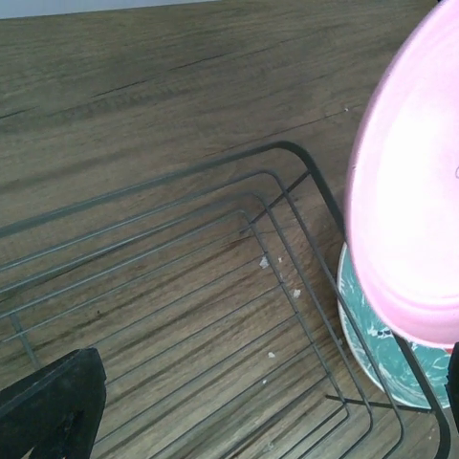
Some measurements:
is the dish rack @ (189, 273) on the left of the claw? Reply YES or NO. YES
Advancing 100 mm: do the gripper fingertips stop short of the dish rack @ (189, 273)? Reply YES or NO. YES
